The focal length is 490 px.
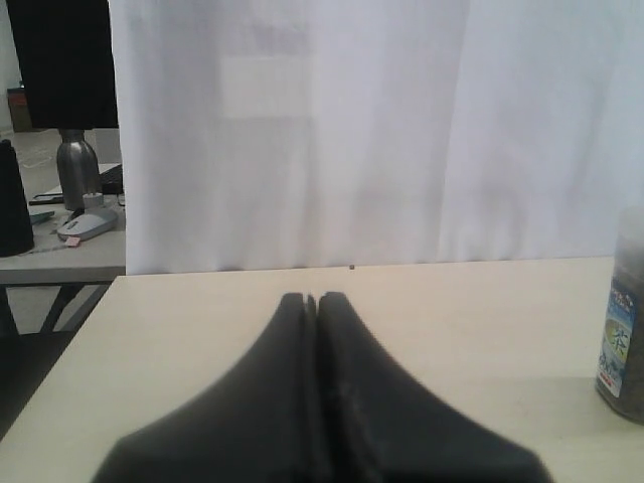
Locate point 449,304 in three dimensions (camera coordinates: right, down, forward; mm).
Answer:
(169, 112, 650)

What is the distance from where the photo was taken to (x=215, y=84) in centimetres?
63.4

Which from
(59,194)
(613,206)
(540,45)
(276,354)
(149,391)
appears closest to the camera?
(276,354)

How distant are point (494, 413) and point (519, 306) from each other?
0.226 metres

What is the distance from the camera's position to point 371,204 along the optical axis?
2.321 feet

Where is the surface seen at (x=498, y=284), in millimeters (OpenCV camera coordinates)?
(253, 93, 707)

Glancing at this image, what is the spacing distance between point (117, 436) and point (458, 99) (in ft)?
1.819

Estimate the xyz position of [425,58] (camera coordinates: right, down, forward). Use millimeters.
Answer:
(136, -208, 646)

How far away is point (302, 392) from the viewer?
0.266ft

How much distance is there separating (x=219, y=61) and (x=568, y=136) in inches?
19.17

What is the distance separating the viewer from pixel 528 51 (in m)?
0.656

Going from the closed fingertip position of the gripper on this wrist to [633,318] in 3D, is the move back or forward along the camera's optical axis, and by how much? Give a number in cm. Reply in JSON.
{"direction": "forward", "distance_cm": 27.3}

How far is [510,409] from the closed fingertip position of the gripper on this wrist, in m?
0.407

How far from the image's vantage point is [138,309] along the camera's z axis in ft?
2.125

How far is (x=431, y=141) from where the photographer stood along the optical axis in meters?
0.685

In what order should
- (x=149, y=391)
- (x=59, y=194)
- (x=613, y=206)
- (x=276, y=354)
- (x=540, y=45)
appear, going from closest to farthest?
1. (x=276, y=354)
2. (x=149, y=391)
3. (x=540, y=45)
4. (x=613, y=206)
5. (x=59, y=194)

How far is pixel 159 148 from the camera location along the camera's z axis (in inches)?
25.84

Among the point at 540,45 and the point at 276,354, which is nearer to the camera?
the point at 276,354

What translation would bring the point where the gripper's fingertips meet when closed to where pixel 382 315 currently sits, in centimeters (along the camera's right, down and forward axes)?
(7.7, 9.0, 50.5)

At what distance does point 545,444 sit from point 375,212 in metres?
0.371

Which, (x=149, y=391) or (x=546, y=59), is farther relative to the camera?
(x=546, y=59)

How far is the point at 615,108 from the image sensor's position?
27.39 inches

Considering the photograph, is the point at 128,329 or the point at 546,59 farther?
the point at 546,59

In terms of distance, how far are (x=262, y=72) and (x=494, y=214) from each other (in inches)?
15.26

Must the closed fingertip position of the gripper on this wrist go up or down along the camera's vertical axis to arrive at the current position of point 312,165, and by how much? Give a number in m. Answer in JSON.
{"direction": "up", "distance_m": 0.106}

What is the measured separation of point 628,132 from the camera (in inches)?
27.90

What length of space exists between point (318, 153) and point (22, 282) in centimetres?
56.5
